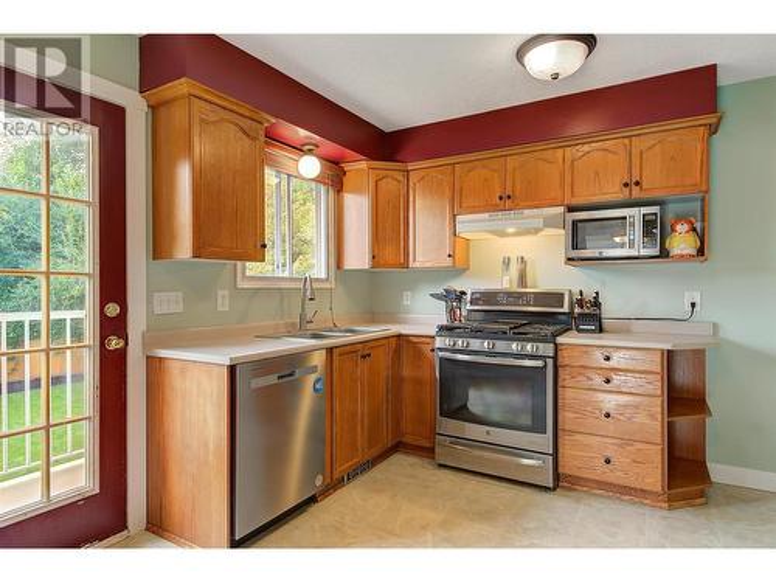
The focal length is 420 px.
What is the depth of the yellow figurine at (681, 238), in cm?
255.9
